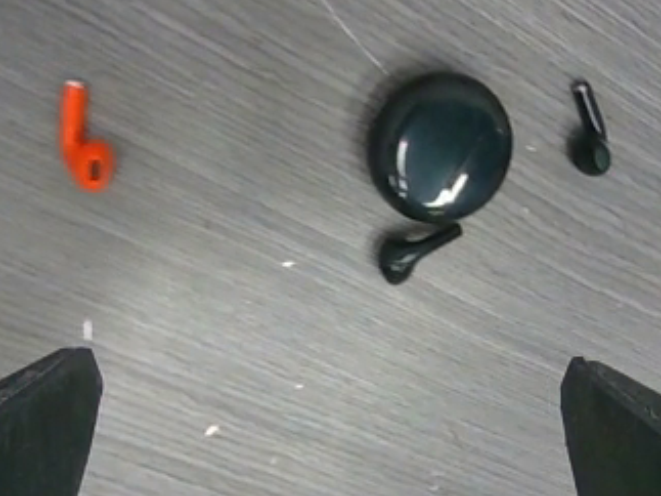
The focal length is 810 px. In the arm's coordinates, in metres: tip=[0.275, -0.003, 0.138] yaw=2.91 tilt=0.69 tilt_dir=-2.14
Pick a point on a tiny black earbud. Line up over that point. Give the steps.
Tiny black earbud: at (590, 150)
Spot straight below the gripper: (233, 242)
Offset right in the image ≈ 0.121 m
Offset up in the image ≈ 0.030 m
Image right, in the arm's axes = (cos(yaw), sin(yaw)) = (cos(2.91), sin(2.91)) = (-0.973, 0.230)
Image up, in the arm's axes = (-sin(yaw), cos(yaw)) = (-0.230, -0.973)
Move = offset right × image right + offset up × image up = 0.121 × (-0.973, 0.230) + 0.030 × (-0.230, -0.973) = (-0.125, -0.001) m
Target = tip + move = (0.275, -0.003) + (-0.125, -0.001) = (0.150, -0.004) m
Length of the move = √((-0.125)² + (-0.001)²) = 0.125 m
Lined up to begin with (within 0.02 m)? 0.125 ≥ 0.02, so no
